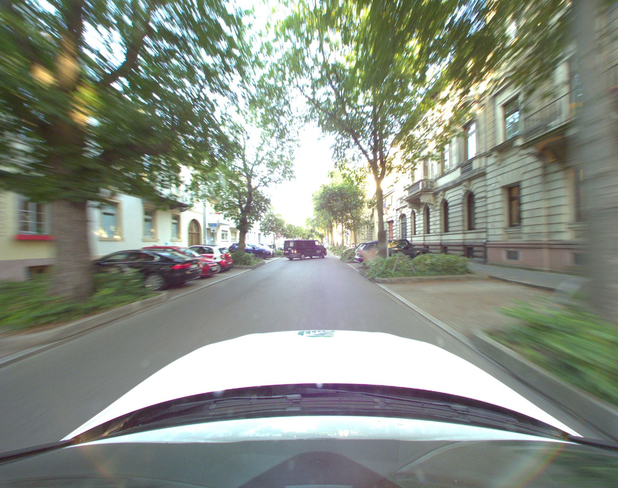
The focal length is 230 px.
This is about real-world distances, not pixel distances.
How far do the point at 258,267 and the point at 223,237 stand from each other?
14744mm

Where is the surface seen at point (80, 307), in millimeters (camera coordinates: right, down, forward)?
(-4603, 1257, 4566)

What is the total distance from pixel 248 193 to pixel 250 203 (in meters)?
0.69

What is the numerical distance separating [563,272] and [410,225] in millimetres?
13746

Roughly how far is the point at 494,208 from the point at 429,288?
7046 millimetres

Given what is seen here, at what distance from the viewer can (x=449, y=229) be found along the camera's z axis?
15.2 metres

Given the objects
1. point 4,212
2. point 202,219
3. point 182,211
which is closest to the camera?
point 4,212

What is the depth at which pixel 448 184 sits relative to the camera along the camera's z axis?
14.8 metres

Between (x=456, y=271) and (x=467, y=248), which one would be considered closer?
(x=456, y=271)

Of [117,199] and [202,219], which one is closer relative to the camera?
[117,199]

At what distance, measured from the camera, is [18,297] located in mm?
4489

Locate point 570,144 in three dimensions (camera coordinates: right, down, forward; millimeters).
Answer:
(3039, -1145, 2732)

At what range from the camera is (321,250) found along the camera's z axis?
24.4m

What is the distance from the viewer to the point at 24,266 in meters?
8.67

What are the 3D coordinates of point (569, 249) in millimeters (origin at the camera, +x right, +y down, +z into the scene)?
(8826, 239, 7977)

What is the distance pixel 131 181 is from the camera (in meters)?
5.77

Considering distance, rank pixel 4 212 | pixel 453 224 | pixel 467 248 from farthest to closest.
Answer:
pixel 453 224 → pixel 467 248 → pixel 4 212

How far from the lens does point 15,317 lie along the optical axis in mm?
4148

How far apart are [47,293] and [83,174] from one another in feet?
7.81

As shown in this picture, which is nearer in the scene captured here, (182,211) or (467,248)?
(467,248)

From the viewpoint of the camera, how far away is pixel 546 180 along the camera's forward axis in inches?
344

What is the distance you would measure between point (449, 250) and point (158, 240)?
19806mm

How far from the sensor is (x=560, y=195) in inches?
327
